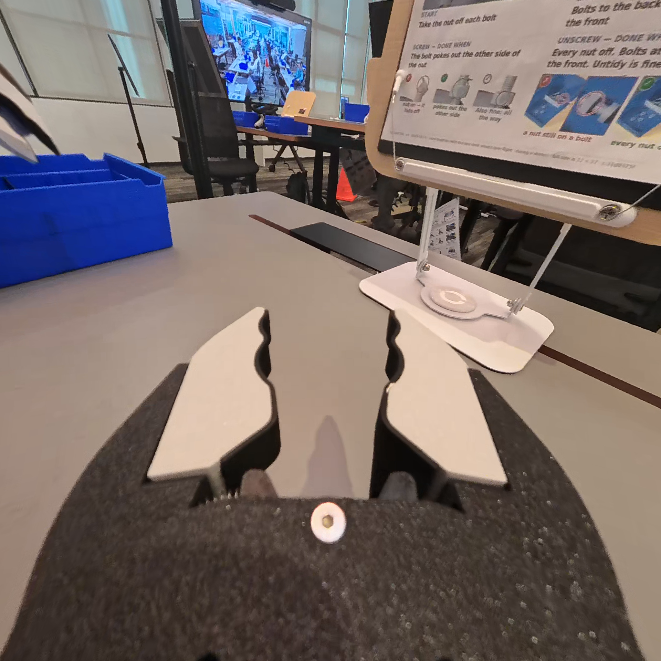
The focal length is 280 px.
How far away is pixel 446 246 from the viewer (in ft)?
5.214

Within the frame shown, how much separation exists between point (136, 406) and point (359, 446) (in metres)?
0.180

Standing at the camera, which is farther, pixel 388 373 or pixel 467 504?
pixel 388 373

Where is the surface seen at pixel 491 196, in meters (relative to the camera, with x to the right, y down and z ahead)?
(0.153, -0.127, 0.263)

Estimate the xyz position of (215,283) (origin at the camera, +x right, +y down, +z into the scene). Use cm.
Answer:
(-15.7, -6.4, 37.7)

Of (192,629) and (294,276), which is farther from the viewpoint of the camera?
(294,276)

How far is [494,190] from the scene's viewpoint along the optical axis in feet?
0.827

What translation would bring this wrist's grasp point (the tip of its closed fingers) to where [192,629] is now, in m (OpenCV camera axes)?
(-0.019, 0.050, -0.106)

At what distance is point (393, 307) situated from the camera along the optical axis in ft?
1.190

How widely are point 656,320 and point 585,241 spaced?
310mm

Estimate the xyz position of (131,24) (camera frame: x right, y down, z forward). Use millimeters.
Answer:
(-2470, -3793, 3439)

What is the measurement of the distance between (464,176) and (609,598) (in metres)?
0.303

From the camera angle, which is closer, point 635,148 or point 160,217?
point 635,148

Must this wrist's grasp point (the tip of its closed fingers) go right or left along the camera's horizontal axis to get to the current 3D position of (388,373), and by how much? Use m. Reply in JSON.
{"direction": "right", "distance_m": 0.023}

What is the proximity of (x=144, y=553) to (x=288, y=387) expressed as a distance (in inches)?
8.12

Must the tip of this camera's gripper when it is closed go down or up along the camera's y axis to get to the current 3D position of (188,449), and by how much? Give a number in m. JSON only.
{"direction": "down", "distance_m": 0.037}

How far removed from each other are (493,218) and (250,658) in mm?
4330

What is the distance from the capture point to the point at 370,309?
14.23 inches

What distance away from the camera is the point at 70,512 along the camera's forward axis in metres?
0.053

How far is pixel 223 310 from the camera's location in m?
0.333

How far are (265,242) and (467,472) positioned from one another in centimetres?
50.1

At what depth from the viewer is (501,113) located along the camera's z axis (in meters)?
0.249

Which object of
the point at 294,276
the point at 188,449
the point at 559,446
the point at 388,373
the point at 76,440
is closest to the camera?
the point at 188,449

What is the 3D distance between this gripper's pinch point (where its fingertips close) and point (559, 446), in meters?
0.232

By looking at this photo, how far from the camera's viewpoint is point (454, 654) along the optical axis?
36 millimetres

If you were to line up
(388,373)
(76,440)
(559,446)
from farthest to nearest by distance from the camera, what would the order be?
(559,446) → (76,440) → (388,373)

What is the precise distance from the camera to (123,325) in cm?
29.6
